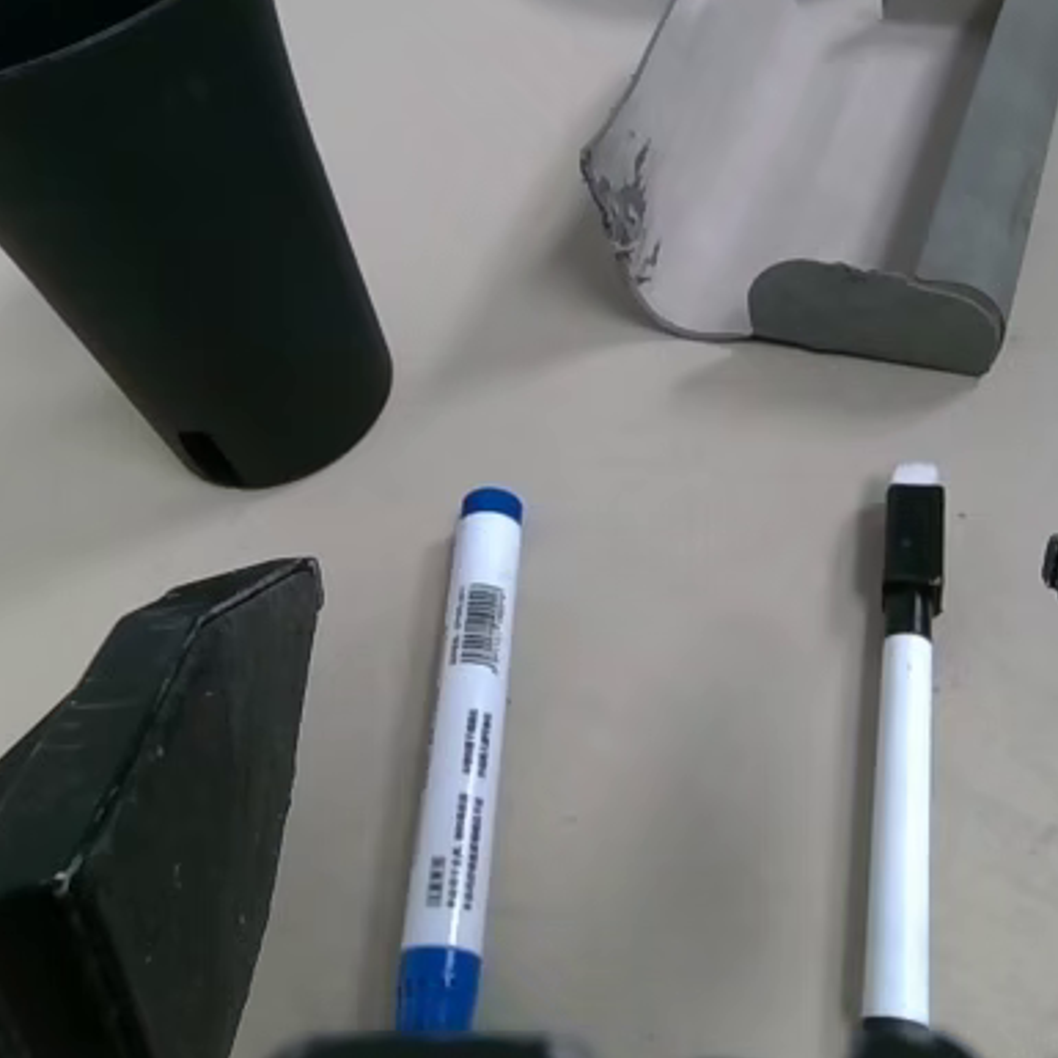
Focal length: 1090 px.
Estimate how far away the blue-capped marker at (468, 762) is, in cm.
18.2
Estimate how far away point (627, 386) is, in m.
0.25
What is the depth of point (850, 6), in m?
0.33
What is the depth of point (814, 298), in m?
0.23
